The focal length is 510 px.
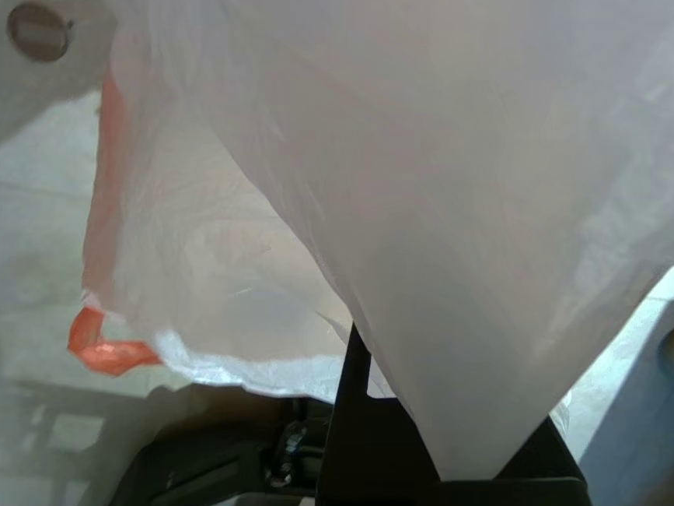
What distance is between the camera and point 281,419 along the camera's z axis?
2.646ft

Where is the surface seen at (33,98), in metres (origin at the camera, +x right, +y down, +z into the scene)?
(-0.354, -0.180, 0.615)

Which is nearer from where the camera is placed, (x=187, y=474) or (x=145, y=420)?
(x=187, y=474)

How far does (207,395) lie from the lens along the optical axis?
2.649 ft

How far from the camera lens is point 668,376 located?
3.142 ft

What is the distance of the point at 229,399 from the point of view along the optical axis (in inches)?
32.17

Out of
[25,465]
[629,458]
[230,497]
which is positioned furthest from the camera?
[629,458]

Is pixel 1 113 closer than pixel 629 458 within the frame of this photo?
Yes

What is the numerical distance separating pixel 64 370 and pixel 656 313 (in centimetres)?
99.3

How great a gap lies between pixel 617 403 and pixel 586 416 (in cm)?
6.9

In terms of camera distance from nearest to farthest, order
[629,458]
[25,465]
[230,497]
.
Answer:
[230,497] < [25,465] < [629,458]

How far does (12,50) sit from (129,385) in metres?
0.47

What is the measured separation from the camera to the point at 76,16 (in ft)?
1.95

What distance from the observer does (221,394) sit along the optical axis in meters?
0.81

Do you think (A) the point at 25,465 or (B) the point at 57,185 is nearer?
(B) the point at 57,185

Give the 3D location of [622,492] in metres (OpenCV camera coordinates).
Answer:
(0.628, 0.527, 1.068)

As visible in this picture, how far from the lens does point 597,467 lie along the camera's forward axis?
3.360ft

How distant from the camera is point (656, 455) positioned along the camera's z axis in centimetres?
104.3

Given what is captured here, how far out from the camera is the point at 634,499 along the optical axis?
3.556 feet

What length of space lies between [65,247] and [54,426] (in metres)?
0.30

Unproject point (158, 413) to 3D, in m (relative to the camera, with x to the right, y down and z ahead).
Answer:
(-0.281, 0.253, 0.805)

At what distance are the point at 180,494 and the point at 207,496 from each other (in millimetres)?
59

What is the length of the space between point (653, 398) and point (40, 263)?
1.11 metres
